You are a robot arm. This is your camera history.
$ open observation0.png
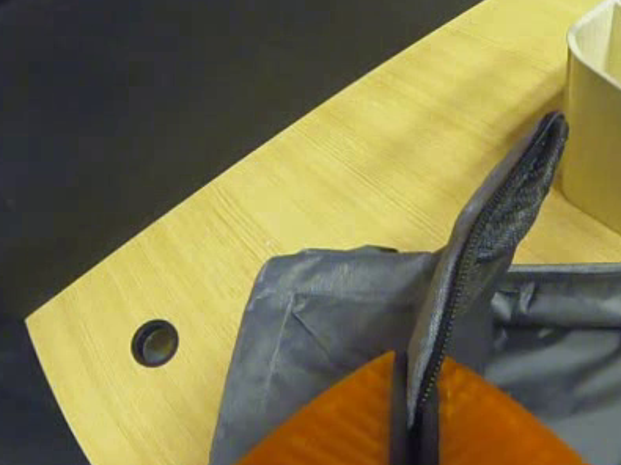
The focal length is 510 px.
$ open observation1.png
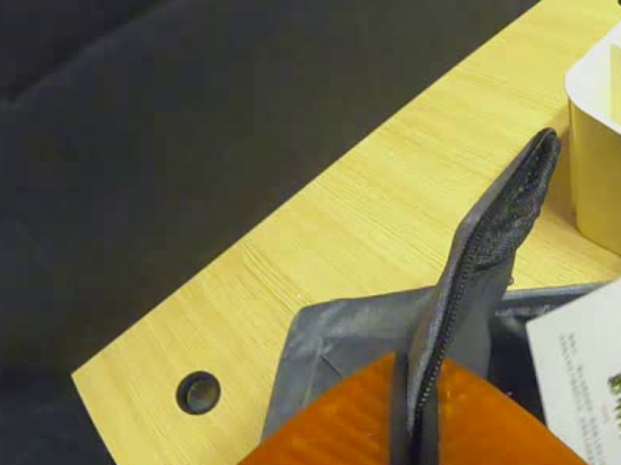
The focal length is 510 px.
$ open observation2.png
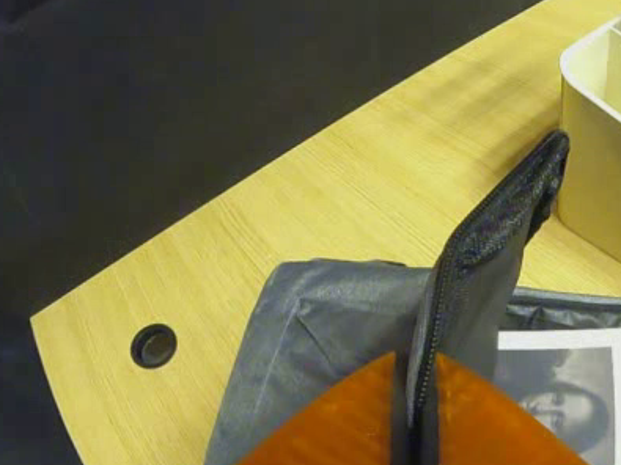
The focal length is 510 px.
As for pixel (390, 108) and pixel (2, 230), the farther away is pixel (390, 108).
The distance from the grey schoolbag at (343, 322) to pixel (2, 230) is 35.4 centimeters.
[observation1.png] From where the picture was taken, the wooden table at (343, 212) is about 58.3 centimeters away.
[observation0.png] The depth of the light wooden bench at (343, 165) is 54.3 centimeters.
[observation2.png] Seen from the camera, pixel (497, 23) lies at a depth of 64.8 centimeters.
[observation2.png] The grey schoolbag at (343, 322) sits 41.7 centimeters from the camera.
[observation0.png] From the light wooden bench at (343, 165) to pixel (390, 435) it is 46.2 centimeters.
